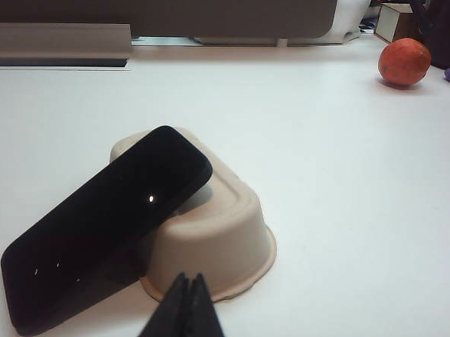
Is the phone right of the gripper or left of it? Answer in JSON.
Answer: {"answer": "left"}
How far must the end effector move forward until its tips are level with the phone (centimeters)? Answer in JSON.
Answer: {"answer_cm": 11.8}
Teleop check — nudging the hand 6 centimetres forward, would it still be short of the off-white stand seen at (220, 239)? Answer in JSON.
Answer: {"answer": true}
